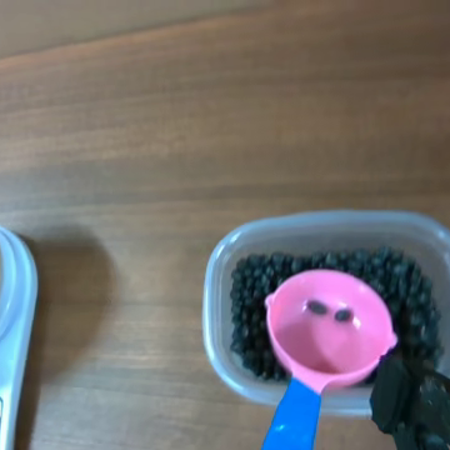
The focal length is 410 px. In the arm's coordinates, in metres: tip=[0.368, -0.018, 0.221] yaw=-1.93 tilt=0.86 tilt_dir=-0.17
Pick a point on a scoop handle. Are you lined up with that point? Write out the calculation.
Scoop handle: pixel (295, 423)
Going straight down, the gripper lands at: (250, 391)
Offset right in the picture ≈ 0.024 m
Offset up in the picture ≈ -0.016 m
Picture right, in the arm's axes = (cos(yaw), sin(yaw)) = (cos(-1.93), sin(-1.93)) = (-0.352, -0.936)
Picture up, in the arm's axes = (-sin(yaw), cos(yaw)) = (0.936, -0.352)
Move = offset right * picture right + offset up * picture up = 0.024 * (-0.352, -0.936) + (-0.016) * (0.936, -0.352) = (-0.023, -0.017) m
Goal = tip + move = (0.368, -0.018) + (-0.023, -0.017) = (0.345, -0.035) m
Distance to move = sqrt((-0.023)^2 + (-0.017)^2) = 0.029 m
Lined up (within 0.02 m)? 0.029 >= 0.02, so no
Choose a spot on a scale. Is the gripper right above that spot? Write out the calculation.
Scale: pixel (6, 336)
Going straight down, the gripper lands at: (250, 391)
Offset right in the picture ≈ -0.210 m
Offset up in the picture ≈ 0.045 m
Picture right, in the arm's axes = (cos(yaw), sin(yaw)) = (cos(-1.93), sin(-1.93)) = (-0.352, -0.936)
Picture up, in the arm's axes = (-sin(yaw), cos(yaw)) = (0.936, -0.352)
Move = offset right * picture right + offset up * picture up = -0.210 * (-0.352, -0.936) + 0.045 * (0.936, -0.352) = (0.116, 0.181) m
Goal = tip + move = (0.368, -0.018) + (0.116, 0.181) = (0.484, 0.163) m
Distance to move = sqrt(0.116^2 + 0.181^2) = 0.215 m
Lined up (within 0.02 m)? 0.215 >= 0.02, so no
